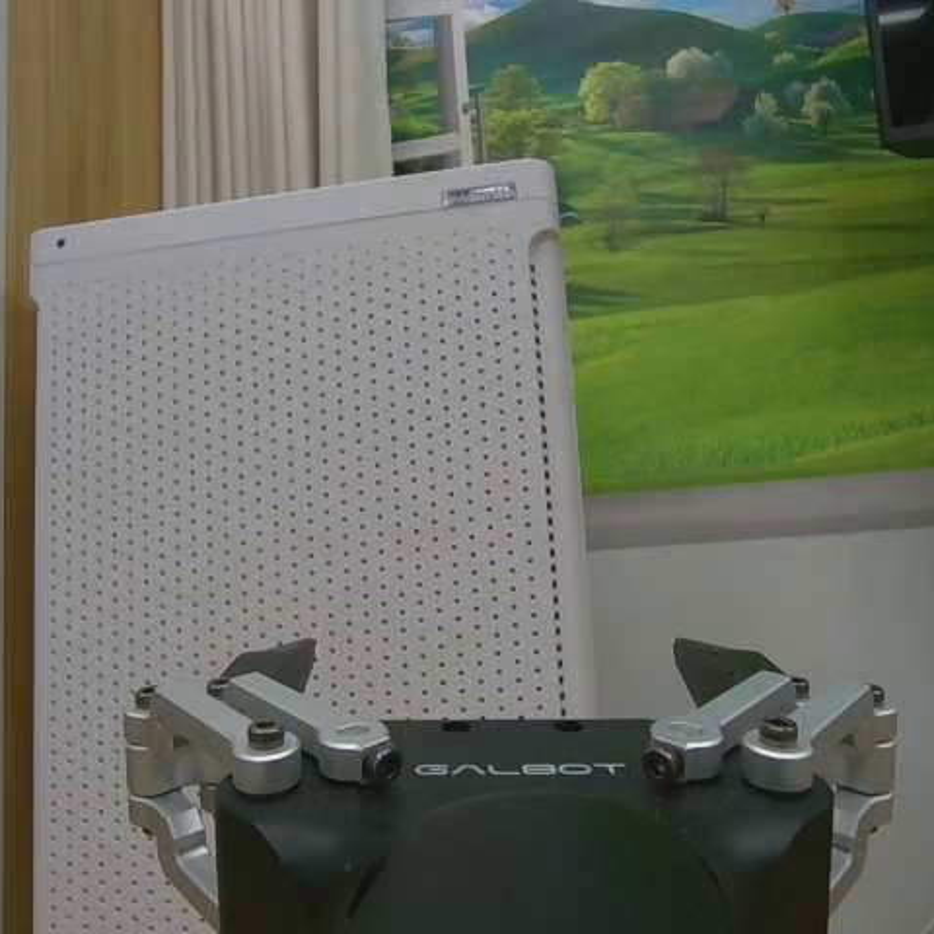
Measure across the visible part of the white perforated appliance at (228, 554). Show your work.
Actual size ≈ 54.5 cm
Opposite edges: (37, 566), (582, 533)
Apparent size = √((582 - 37)² + (566 - 533)²) = 546 px
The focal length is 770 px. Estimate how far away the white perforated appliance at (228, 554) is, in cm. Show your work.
Depth = focal length × actual size / apparent size = 770 × 54.5 / 546 = 76.9 cm
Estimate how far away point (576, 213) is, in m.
1.225
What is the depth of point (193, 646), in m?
0.730
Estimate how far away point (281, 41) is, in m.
1.187
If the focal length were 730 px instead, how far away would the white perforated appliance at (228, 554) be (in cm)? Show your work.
Depth = focal length × actual size / apparent size = 730 × 54.5 / 546 = 72.9 cm
